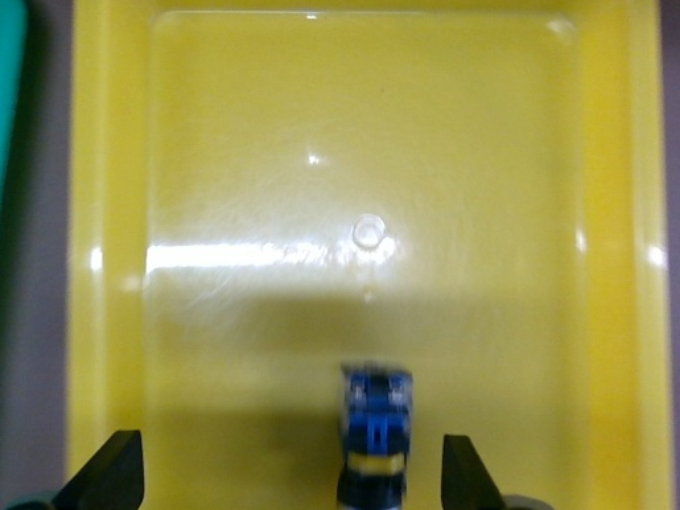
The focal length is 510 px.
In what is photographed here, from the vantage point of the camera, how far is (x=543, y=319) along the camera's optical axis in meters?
0.26

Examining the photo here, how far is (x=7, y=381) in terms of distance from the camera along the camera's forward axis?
238 millimetres

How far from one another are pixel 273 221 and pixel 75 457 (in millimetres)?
135

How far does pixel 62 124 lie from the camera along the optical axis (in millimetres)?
247

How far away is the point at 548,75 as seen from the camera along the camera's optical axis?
264mm

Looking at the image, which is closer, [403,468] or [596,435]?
[403,468]

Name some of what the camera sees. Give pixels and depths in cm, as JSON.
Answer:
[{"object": "yellow tray", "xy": [367, 140], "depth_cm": 25.6}]

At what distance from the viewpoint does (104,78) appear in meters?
0.22

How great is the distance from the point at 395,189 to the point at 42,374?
19.2 centimetres

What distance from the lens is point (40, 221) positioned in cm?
24.4

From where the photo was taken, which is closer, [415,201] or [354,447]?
[354,447]

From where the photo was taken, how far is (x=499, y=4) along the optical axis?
0.847ft

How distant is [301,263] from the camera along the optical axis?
25.0cm

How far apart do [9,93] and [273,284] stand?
147mm

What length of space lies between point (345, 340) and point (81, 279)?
0.12 metres

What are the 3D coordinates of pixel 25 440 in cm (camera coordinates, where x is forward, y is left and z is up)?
(23.7, 14.9, -8.8)

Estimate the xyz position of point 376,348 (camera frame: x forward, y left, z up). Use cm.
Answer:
(25.1, -1.8, -4.6)
